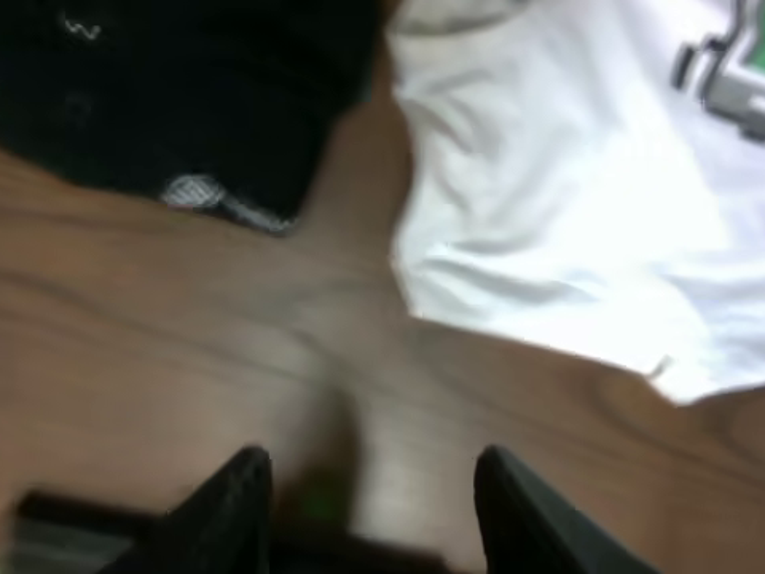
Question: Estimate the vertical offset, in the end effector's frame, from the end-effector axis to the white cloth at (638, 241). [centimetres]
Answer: 4.0cm down

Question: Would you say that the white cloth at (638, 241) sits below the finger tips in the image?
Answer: No

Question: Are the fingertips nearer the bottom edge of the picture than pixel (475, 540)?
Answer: No

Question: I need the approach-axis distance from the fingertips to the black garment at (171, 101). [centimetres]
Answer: 18.8cm

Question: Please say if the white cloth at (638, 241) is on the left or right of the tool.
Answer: Right

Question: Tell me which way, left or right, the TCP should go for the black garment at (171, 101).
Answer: Left

